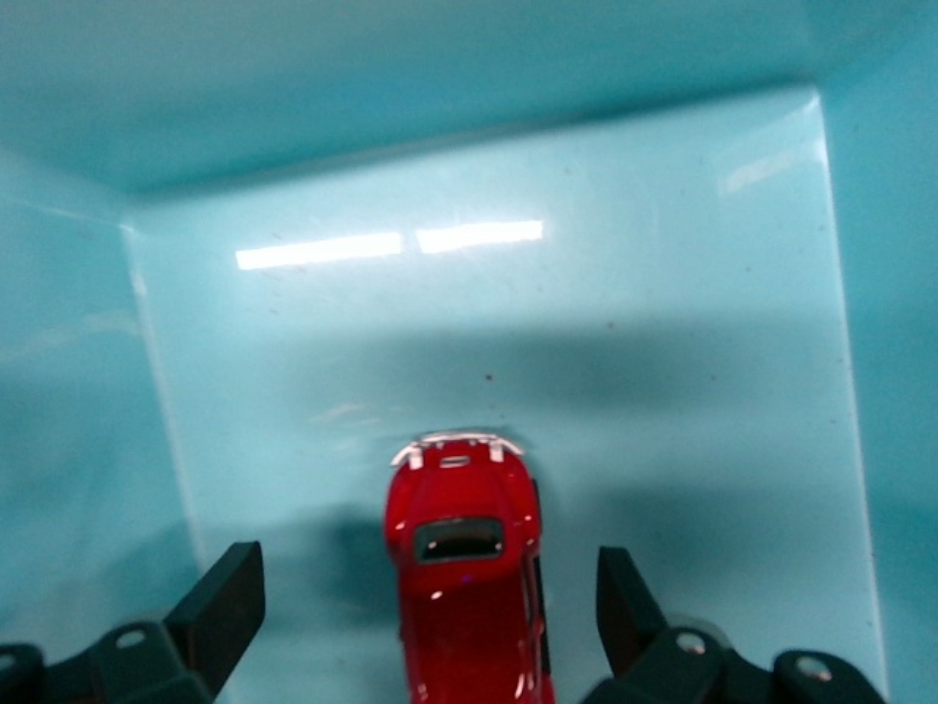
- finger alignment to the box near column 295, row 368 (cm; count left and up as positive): (+4.5, +5.3)
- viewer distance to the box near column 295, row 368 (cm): 17.9
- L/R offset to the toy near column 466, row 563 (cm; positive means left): -0.9
